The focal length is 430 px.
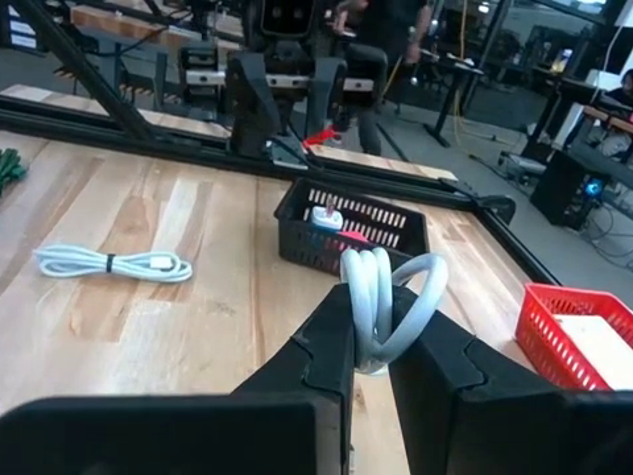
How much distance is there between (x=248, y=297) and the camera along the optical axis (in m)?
0.381

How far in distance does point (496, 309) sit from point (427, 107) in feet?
15.107

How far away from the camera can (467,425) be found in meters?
0.060

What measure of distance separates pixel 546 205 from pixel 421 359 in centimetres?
370.5

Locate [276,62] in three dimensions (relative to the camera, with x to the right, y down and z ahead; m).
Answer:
(-0.033, -0.144, 0.355)

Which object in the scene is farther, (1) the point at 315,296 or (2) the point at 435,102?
(2) the point at 435,102

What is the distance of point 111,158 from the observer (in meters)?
0.541

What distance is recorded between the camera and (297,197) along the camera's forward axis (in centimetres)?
48.3

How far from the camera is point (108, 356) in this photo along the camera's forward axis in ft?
0.964

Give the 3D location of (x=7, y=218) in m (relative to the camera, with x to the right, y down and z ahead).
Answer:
(-0.276, -0.017, 0.395)

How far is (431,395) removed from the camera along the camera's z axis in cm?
7.3

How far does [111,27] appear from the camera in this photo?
139.2cm

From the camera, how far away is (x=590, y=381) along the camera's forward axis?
322 mm

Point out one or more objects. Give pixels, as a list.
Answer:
- white coiled cable (381, 302)
- black basket (352, 226)

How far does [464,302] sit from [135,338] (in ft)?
1.048

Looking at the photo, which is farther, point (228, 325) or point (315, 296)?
point (315, 296)

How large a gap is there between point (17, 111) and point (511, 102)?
4826mm

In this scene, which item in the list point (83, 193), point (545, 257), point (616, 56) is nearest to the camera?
point (83, 193)
